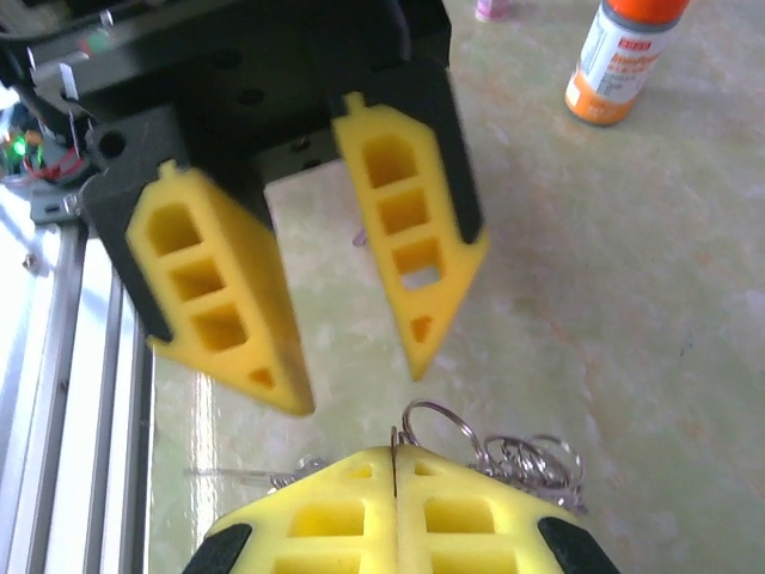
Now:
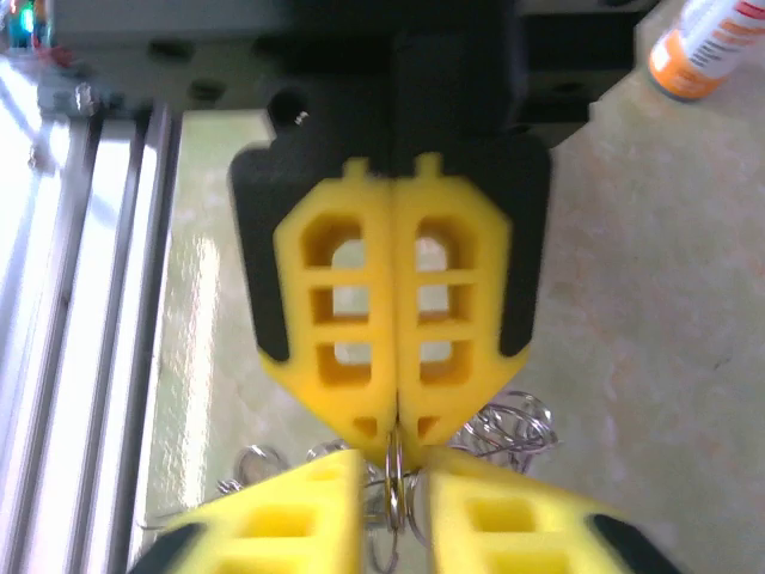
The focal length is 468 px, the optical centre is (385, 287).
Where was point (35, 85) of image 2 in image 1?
[28, 202]
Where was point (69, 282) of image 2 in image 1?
[67, 369]
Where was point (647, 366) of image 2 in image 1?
[616, 363]
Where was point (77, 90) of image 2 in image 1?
[64, 200]
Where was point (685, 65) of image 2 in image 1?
[594, 96]
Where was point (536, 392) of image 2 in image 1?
[515, 404]
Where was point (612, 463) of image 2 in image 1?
[600, 460]
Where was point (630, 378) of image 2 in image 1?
[602, 376]
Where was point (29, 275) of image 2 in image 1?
[28, 368]
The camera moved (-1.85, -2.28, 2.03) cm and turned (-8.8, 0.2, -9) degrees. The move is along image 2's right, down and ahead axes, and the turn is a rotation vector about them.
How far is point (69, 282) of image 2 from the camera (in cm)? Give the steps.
Same point in image 1: (67, 369)
Lens distortion: small
Without the rotation = (67, 369) rotated by (8.8, -0.2, 9) degrees = (64, 246)
Shift in y = 246 - 282 = -36 px
Pixels from centre = 246 - 287 = -41 px
Depth = (focal length · move down - pixels from centre · move ahead) / shift = (468 · (-2.28) - (-41) · 2.03) / (-36) = (-1067.04 - (-83.23)) / (-36) = -983.81 / (-36) = 27.3 cm
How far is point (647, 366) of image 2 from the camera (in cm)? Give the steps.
Same point in image 1: (616, 363)
Lens distortion: small
Without the rotation = (616, 363) rotated by (8.8, -0.2, 9) degrees = (601, 325)
Shift in x = 601 - 647 = -46 px
Pixels from centre = 601 - 385 = 216 px
Depth = (focal length · move right - pixels from centre · move ahead) / shift = (468 · (-1.85) - 216 · 2.03) / (-46) = (-865.8 - 438.48) / (-46) = -1304.28 / (-46) = 28.4 cm
